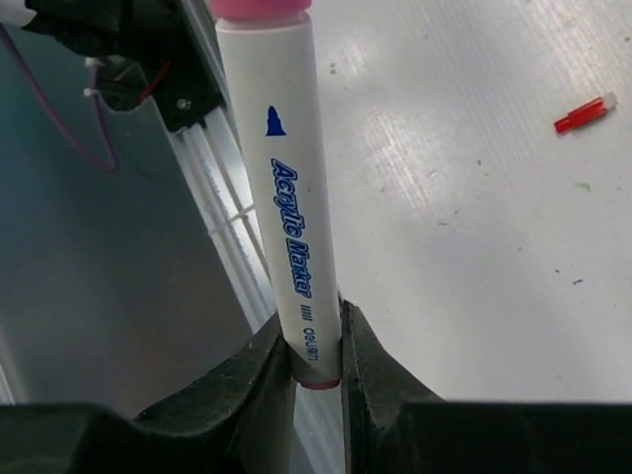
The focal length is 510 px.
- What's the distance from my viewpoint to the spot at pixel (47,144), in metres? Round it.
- 0.62m
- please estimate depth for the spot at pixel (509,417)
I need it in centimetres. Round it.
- 3cm
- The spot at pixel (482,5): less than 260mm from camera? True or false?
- False
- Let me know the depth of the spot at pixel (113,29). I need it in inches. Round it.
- 16in
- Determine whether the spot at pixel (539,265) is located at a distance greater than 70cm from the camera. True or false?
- False
